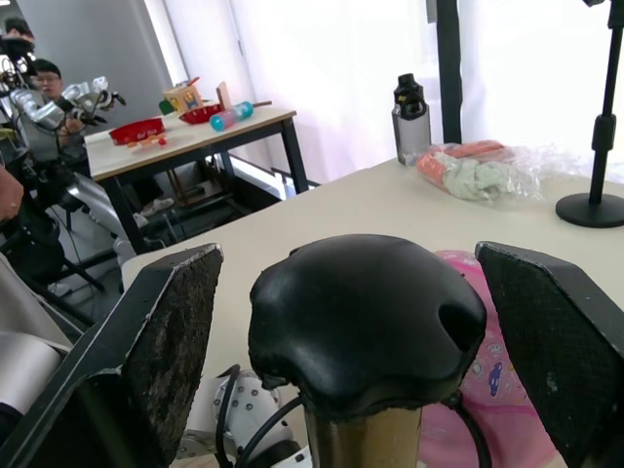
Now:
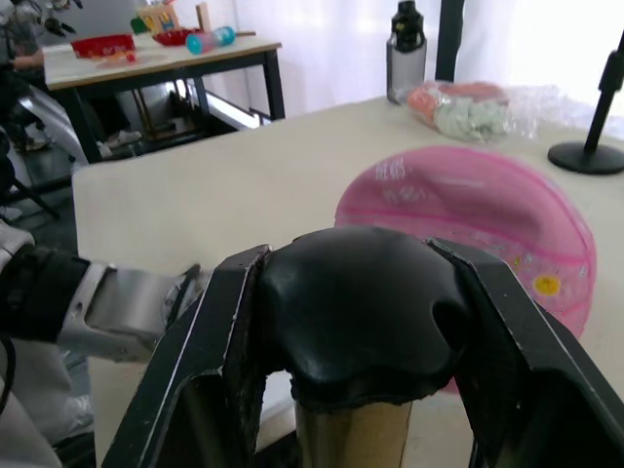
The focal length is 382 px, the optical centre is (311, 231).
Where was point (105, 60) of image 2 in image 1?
[140, 145]
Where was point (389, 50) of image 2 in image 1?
[395, 118]
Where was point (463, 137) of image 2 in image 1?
[473, 198]
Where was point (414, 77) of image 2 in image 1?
[421, 142]
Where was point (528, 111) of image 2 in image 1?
[530, 171]
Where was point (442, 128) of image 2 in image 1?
[452, 190]
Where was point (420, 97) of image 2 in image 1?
[428, 164]
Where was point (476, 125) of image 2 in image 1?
[483, 186]
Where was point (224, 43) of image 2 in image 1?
[244, 117]
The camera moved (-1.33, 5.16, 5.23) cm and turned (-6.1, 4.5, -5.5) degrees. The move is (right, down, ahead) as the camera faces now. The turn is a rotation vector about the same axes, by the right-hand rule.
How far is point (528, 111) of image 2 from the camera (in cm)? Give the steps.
Same point in image 1: (530, 171)
Lens distortion: small
Without the rotation = (530, 171) rotated by (6.1, -4.5, 5.5) degrees = (502, 152)
Parallax in y = 152 - 111 = 41 px
Pixels from centre = 152 - 231 = -79 px
Depth = (focal length × move down - pixels from centre × move ahead) / parallax = (382 × 5.16 - (-79) × 5.23) / 41 = (1971.12 - (-413.17)) / 41 = 2384.29 / 41 = 58.2 cm
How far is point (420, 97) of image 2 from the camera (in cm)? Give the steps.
Same point in image 1: (428, 164)
Lens distortion: small
Without the rotation = (428, 164) rotated by (6.1, -4.5, 5.5) degrees = (406, 133)
Parallax in y = 133 - 97 = 36 px
Pixels from centre = 133 - 231 = -98 px
Depth = (focal length × move down - pixels from centre × move ahead) / parallax = (382 × 5.16 - (-98) × 5.23) / 36 = (1971.12 - (-512.54)) / 36 = 2483.66 / 36 = 69.0 cm
